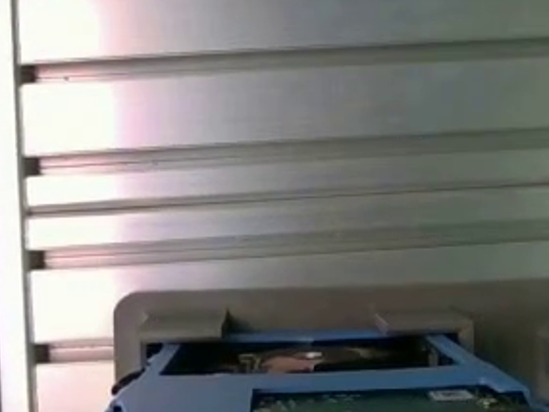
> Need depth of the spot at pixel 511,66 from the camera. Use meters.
~0.325 m
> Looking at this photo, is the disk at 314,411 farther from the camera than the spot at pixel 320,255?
no
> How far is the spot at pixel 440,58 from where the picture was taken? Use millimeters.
~326 mm
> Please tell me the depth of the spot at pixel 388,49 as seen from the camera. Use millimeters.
~326 mm
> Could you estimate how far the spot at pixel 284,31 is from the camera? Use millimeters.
~325 mm
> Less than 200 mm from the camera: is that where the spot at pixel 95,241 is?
no
